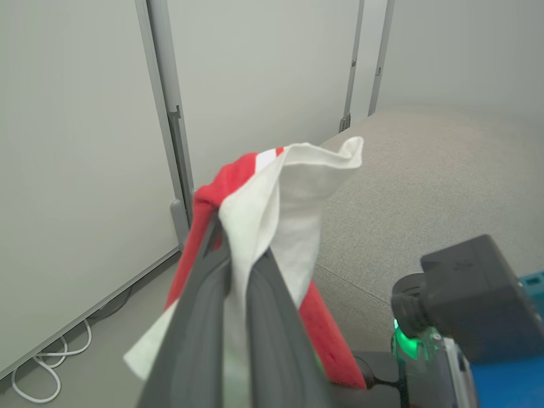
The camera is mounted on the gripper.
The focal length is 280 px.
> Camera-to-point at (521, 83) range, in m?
1.001 metres
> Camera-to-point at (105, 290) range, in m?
0.677 metres
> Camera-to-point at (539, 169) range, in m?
0.690 metres
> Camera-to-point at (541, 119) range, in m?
1.012 metres
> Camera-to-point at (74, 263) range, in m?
0.582 metres
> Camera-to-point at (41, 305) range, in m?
0.547 metres
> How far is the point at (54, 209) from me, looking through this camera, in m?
0.511 metres
